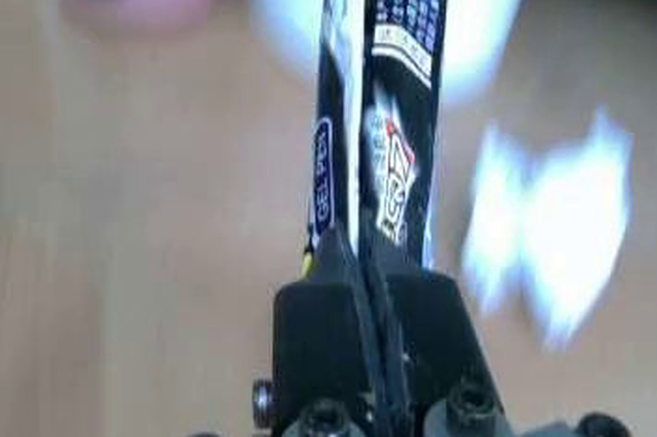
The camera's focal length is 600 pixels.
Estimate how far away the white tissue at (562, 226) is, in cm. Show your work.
Physical span ≈ 12.2 cm
Opposite edges: (472, 213), (622, 235)
Span in the image = √((622 - 472)² + (235 - 213)²) = 152 px
Distance from the camera = focal length × physical span / span in the image = 600 × 12.2 / 152 = 48.2 cm
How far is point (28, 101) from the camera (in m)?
0.596
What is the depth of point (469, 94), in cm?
71.4
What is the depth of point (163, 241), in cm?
50.5
